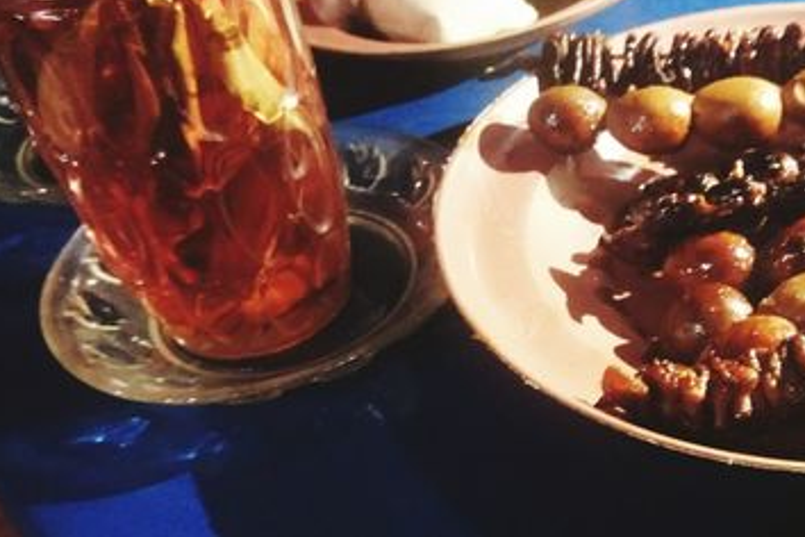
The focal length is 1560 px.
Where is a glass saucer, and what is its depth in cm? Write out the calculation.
Location: (346, 344)
Edge pixels: (69, 367), (428, 235)
Size in the image = √((428 − 69)² + (367 − 235)²) = 382 px
True size ≈ 11.3 cm
Distance from the camera = focal length × true size ÷ size in the image = 1560 × 11.3 ÷ 382 = 46.1 cm
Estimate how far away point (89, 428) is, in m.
0.439
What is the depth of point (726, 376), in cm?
38.1
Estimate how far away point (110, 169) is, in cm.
40.6
